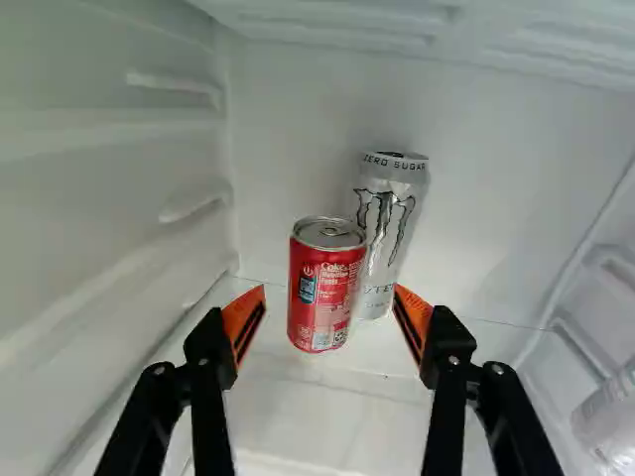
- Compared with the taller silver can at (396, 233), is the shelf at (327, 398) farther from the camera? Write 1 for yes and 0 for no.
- 1
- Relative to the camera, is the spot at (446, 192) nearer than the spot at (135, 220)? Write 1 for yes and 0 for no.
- 0
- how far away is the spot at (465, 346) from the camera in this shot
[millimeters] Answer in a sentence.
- The distance from the camera to the spot at (465, 346) is 119 millimetres.
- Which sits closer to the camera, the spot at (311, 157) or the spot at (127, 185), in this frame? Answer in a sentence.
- Comparing how far the spot at (311, 157) and the spot at (127, 185) are from the camera, the nearer is the spot at (127, 185).
